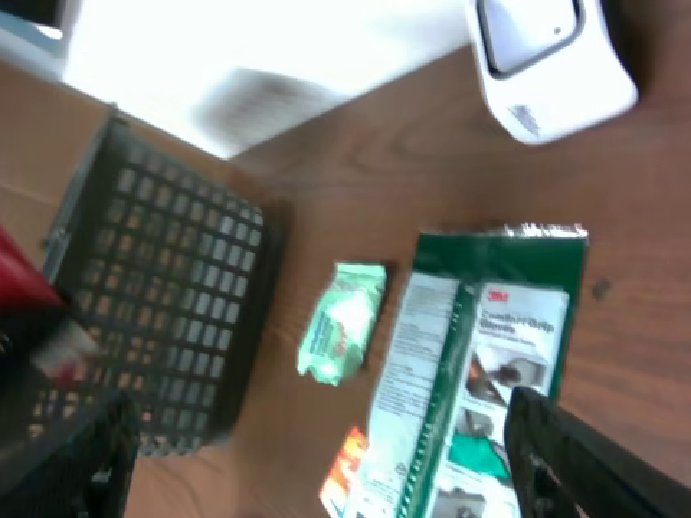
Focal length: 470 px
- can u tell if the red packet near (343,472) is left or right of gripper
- right
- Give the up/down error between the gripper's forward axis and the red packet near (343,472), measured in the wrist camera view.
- down: 25.6 centimeters
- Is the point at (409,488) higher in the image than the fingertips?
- no
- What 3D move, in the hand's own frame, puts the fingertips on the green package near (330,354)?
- right: 1.3 centimeters, down: 21.1 centimeters, forward: 31.2 centimeters
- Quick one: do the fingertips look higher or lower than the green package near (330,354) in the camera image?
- lower
